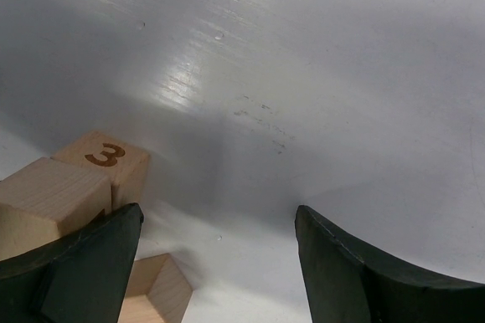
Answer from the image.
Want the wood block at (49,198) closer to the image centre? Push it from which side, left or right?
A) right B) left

B

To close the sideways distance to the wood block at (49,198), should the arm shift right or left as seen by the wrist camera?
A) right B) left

B

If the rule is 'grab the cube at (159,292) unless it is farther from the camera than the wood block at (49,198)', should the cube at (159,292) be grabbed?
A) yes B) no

B

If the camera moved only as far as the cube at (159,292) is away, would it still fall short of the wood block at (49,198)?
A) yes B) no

B

